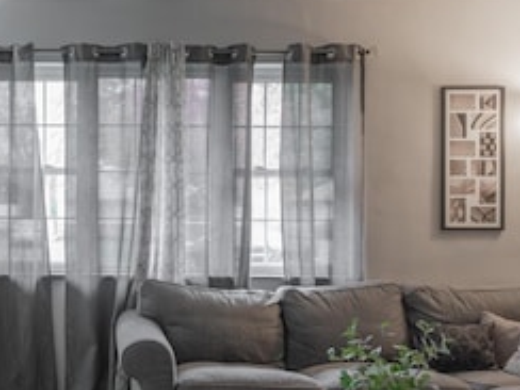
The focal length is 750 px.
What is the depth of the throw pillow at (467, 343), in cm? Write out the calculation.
Opposite edges: (432, 362), (495, 362)
True size ~ 31.9 cm
Apparent size = 495 - 432 = 63 px
Depth = focal length * true size / apparent size = 750 * 31.9 / 63 = 379.8 cm
